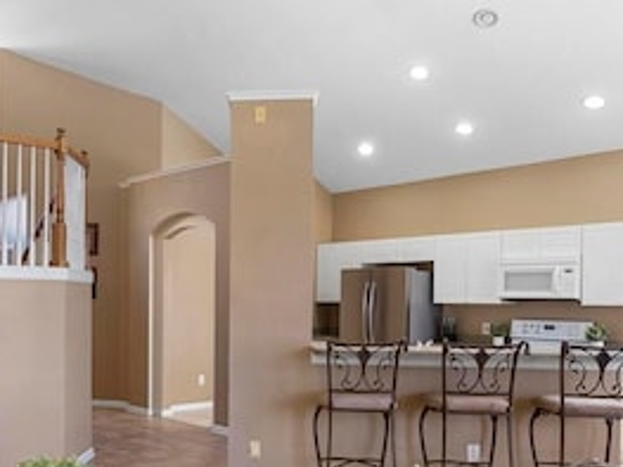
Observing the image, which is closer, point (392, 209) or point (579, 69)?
point (579, 69)

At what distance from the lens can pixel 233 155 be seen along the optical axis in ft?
15.6

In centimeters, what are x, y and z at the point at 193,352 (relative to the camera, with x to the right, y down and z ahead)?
(-141, 140, 803)

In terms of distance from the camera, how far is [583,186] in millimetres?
6897

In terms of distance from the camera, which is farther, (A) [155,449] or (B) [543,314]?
(B) [543,314]

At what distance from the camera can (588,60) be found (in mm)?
5733

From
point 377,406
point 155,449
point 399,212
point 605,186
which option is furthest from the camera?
point 399,212

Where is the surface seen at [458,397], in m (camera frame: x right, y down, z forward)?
(0.85, 1.00, 4.37)

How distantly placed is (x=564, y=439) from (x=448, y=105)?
10.2 feet

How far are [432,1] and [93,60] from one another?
12.0ft

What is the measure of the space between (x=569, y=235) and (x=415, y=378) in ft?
8.56

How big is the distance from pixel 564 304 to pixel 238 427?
11.7ft

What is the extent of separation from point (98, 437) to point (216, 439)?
112 cm

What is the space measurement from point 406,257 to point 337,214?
144 centimetres

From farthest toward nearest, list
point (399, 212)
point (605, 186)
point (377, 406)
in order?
point (399, 212)
point (605, 186)
point (377, 406)

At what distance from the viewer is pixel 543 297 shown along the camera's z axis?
265 inches

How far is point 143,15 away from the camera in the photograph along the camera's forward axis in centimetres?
629

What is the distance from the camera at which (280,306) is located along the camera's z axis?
15.2 ft

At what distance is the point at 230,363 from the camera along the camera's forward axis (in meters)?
4.69

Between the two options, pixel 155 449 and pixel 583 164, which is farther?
pixel 583 164

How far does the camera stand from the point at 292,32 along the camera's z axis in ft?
19.6

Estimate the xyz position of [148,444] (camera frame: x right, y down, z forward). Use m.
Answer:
(-1.47, 1.90, 5.94)

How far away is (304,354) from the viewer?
462cm
